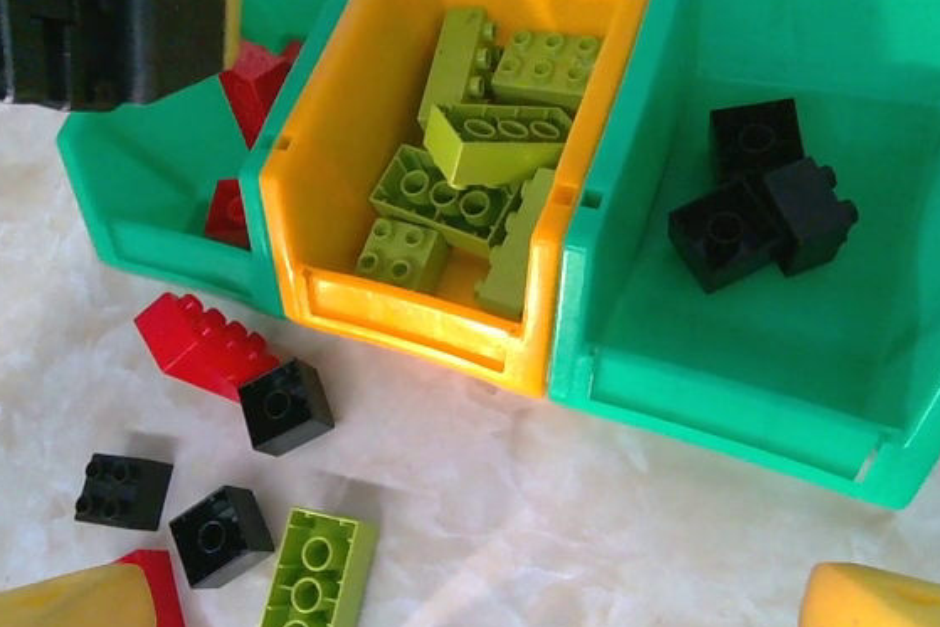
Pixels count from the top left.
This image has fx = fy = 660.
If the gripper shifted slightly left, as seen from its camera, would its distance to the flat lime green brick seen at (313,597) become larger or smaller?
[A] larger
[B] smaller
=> [B]
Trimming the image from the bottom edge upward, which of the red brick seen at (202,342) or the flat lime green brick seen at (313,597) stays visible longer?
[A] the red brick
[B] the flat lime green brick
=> [A]
